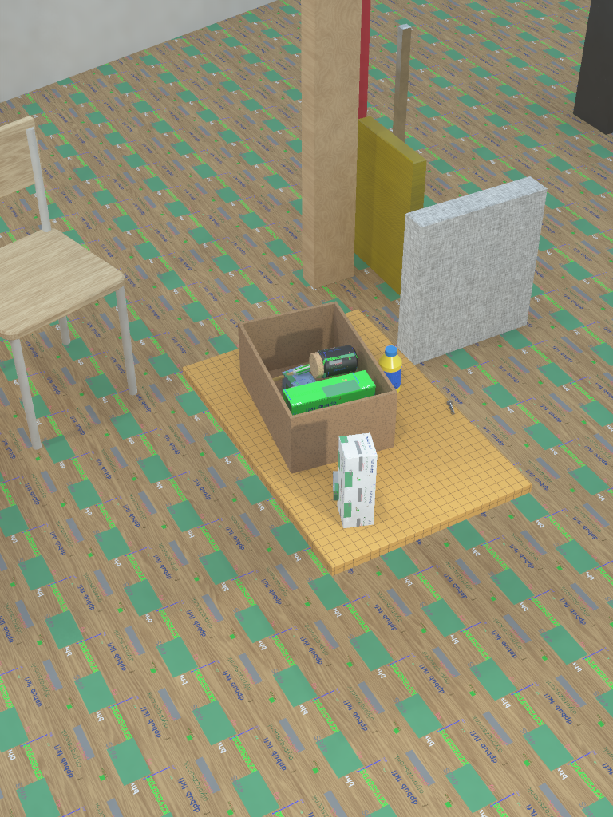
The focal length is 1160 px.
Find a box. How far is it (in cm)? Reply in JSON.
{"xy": [357, 479], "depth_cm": 246.2}
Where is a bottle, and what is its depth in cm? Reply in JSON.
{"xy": [392, 365], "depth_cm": 284.0}
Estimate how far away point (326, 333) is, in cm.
295.7
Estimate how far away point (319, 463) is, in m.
2.70
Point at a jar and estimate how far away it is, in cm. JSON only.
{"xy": [334, 361], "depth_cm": 274.5}
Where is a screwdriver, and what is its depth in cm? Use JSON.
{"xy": [295, 372], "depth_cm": 281.8}
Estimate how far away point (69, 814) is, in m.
2.70
